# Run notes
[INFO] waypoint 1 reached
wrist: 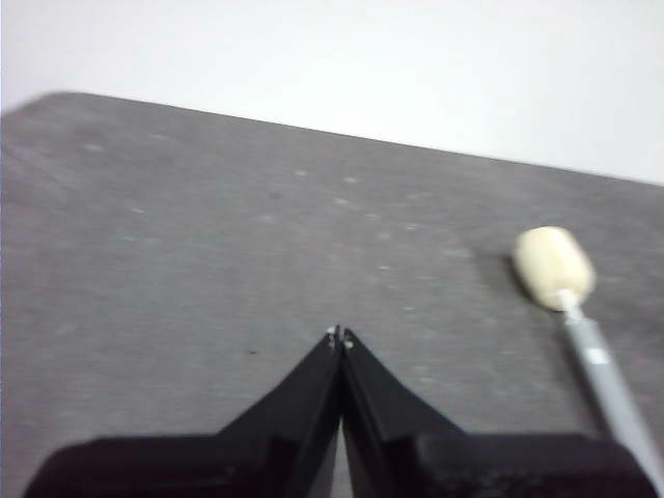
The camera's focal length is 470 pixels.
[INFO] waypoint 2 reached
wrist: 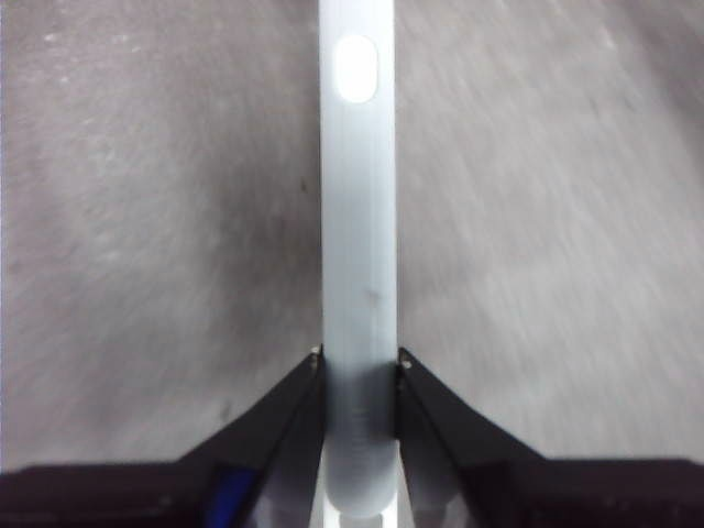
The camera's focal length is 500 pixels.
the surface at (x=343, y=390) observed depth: 11.6 centimetres
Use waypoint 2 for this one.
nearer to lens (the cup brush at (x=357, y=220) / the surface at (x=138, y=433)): The cup brush at (x=357, y=220)
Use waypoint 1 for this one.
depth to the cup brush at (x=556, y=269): 39.7 centimetres
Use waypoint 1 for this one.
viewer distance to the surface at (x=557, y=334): 39.0 centimetres
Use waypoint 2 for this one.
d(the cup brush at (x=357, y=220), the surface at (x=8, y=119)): 25.4 centimetres
